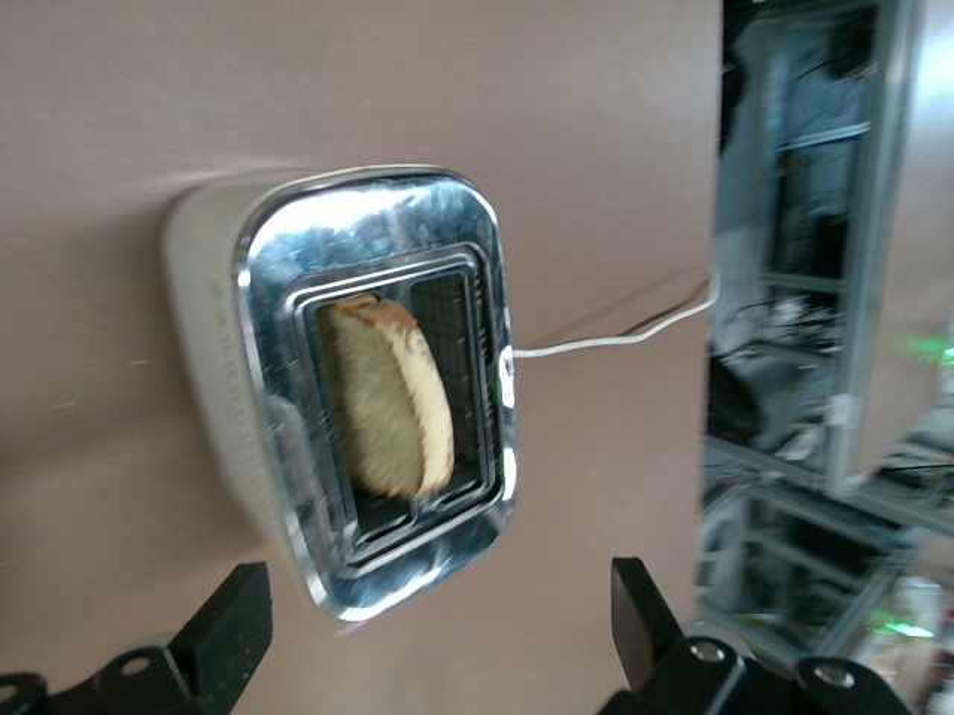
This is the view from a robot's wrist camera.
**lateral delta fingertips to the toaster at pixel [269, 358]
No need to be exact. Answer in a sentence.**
I'd say 0.08 metres left.

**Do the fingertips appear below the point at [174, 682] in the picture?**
No.

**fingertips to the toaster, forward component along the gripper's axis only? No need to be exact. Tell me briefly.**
0.10 metres in the pointing direction.

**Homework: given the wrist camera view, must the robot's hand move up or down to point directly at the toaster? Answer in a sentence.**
Go up.

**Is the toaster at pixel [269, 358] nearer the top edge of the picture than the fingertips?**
Yes.

